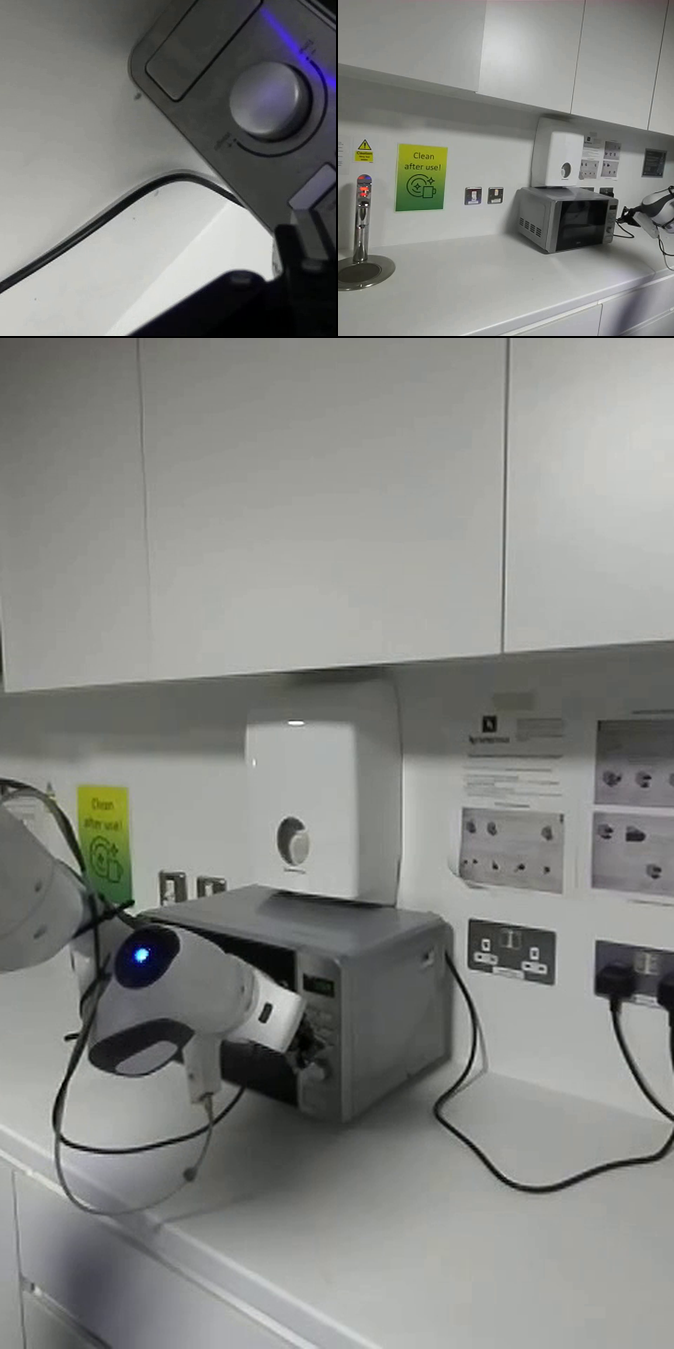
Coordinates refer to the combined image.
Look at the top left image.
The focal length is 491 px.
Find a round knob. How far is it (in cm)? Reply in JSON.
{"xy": [268, 101], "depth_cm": 19.4}
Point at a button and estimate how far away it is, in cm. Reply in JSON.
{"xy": [315, 185], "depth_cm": 19.2}
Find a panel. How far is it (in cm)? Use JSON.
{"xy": [259, 172], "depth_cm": 20.3}
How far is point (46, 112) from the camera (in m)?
0.247
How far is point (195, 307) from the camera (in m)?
0.110
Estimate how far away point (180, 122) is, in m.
0.221
